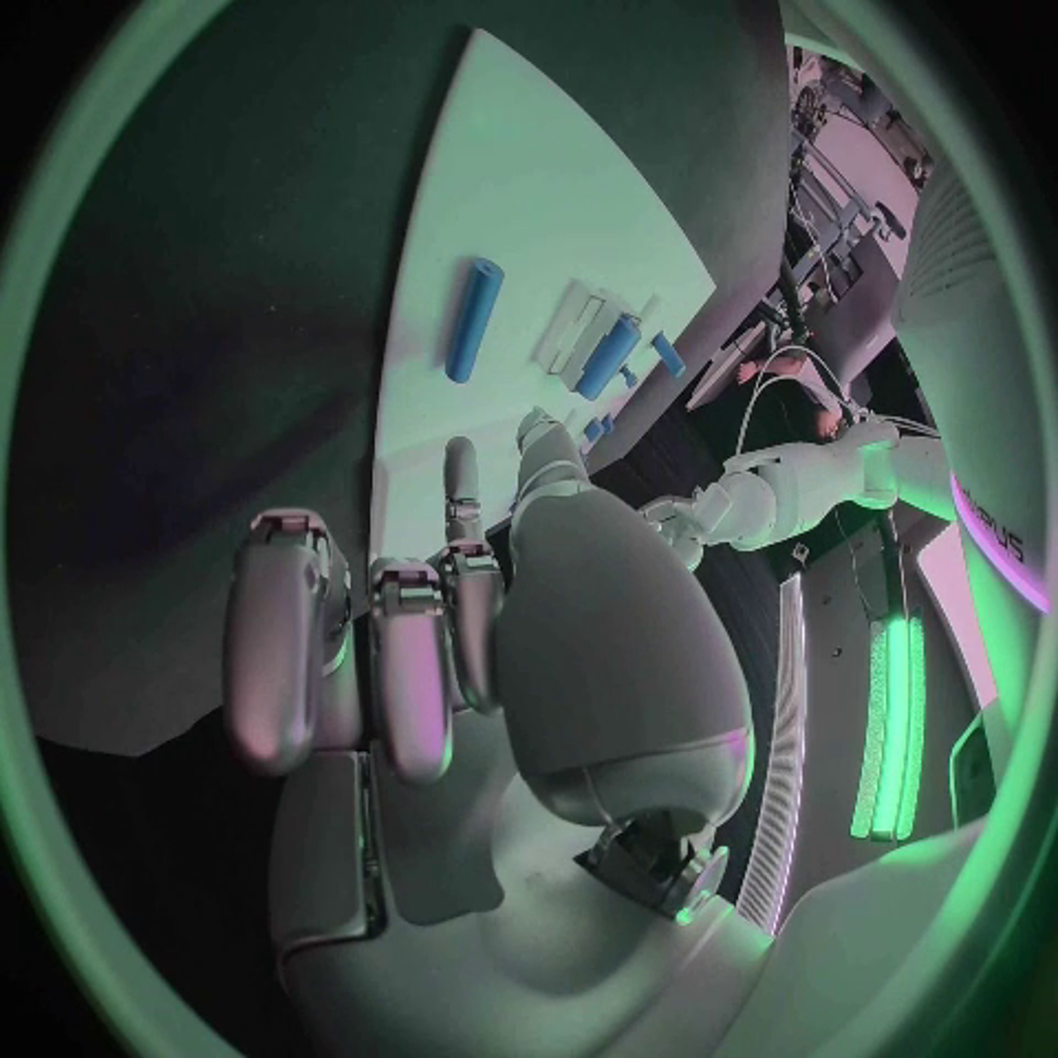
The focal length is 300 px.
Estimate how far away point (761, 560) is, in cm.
239.0
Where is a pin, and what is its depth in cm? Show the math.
Position in the image: (474, 320)
Opposite edges: (455, 382), (489, 261)
Apparent span = √((489 - 455)² + (382 - 261)²) = 126 px
Physical span ≈ 4.8 cm
Distance = focal length × physical span / apparent span = 300 × 4.8 / 126 = 11.4 cm
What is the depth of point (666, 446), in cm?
198.6
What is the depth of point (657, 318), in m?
0.242
